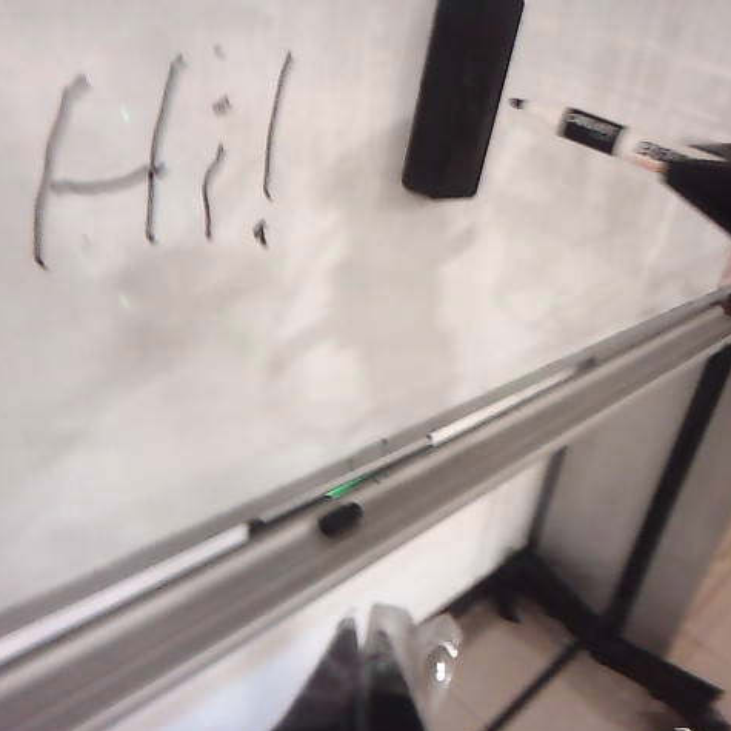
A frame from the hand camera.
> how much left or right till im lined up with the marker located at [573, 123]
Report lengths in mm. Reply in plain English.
The sideways correction needed to align the end effector with the marker located at [573, 123] is 74 mm to the right.
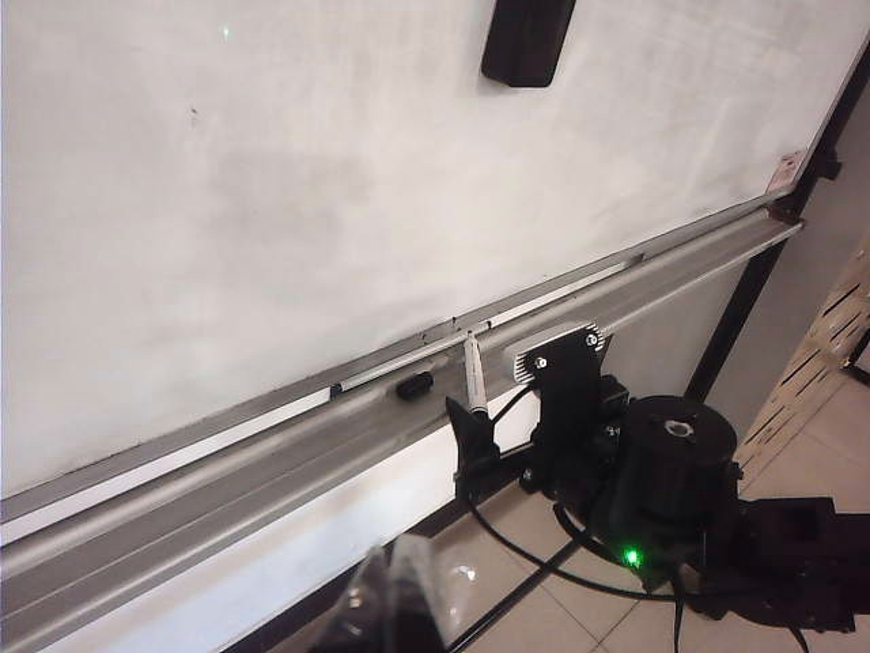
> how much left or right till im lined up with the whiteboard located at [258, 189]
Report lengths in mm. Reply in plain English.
The sideways correction needed to align the end effector with the whiteboard located at [258, 189] is 100 mm to the left.
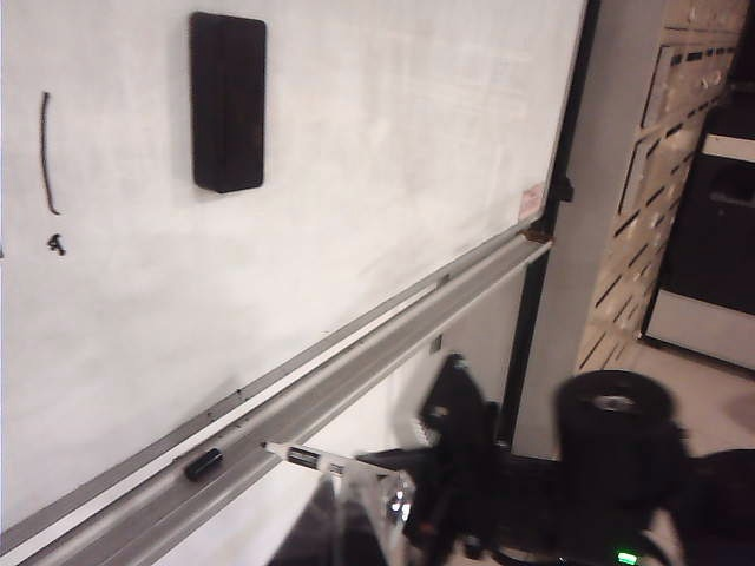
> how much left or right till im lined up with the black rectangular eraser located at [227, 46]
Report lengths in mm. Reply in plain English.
The sideways correction needed to align the end effector with the black rectangular eraser located at [227, 46] is 106 mm to the left.
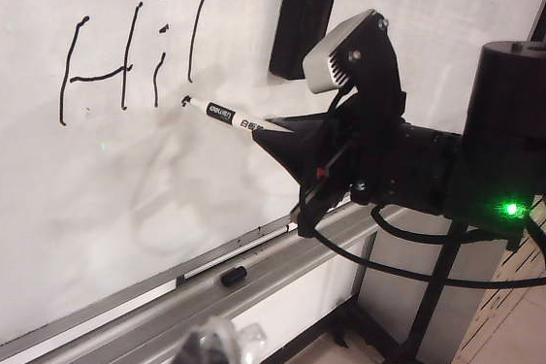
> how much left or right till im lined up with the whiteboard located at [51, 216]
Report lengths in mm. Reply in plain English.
The sideways correction needed to align the end effector with the whiteboard located at [51, 216] is 152 mm to the left.
